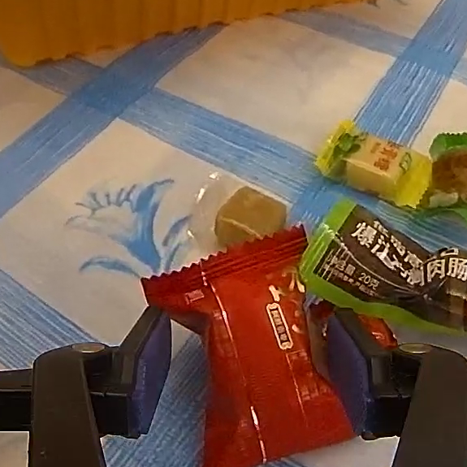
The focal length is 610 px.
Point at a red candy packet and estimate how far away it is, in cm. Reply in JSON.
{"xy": [273, 408], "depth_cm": 15.1}
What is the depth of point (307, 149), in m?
0.251
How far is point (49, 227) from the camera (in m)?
0.219
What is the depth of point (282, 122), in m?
0.262
